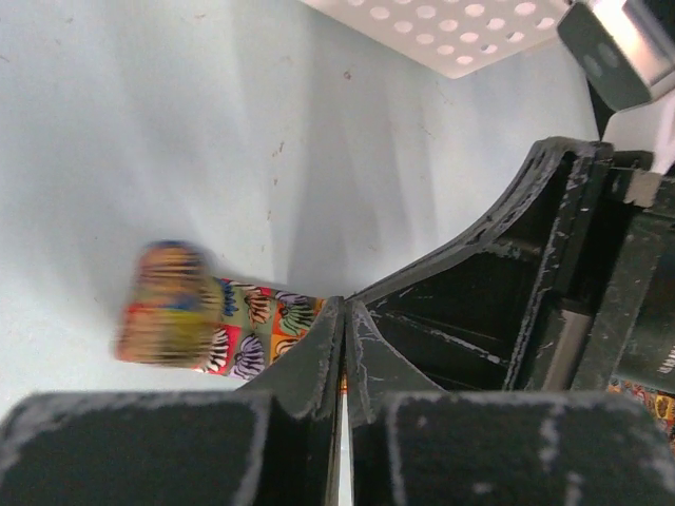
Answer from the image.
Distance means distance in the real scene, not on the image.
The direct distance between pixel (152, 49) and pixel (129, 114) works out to 3 cm.
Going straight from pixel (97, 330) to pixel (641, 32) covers 20 cm.
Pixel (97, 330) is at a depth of 16 cm.
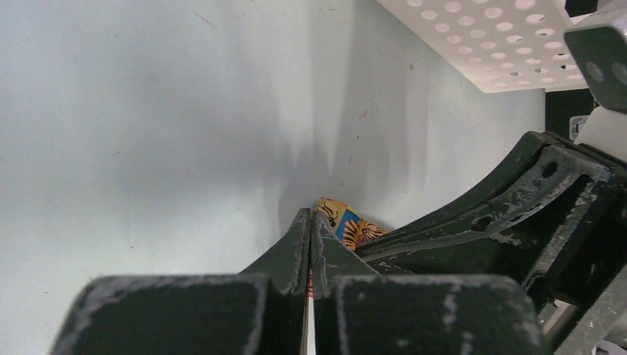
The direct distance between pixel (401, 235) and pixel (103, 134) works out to 14 cm.
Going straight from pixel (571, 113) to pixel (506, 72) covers 19 cm.
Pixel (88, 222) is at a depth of 12 cm.
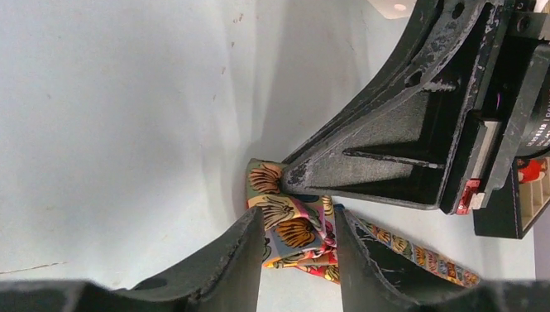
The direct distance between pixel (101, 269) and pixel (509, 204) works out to 39 cm.
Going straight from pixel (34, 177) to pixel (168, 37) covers 8 cm.
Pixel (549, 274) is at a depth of 62 cm.
